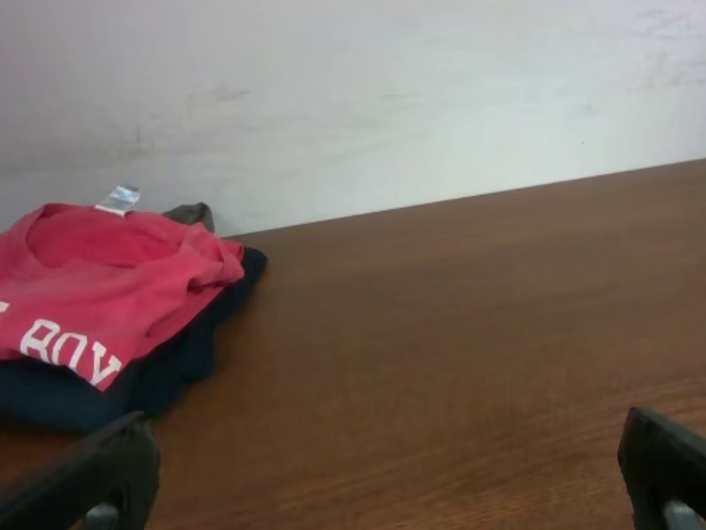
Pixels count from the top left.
Which one is more in the foreground, the point at [181, 343] or the point at [465, 192]?

the point at [181, 343]

Who's closer to the camera, the point at [537, 446] or the point at [596, 195]?

the point at [537, 446]

The point at [352, 374] — depth? In cm, please.

36.9 cm

Give me the range from the camera to the point at [534, 150]. In cm, please.

62.7 cm

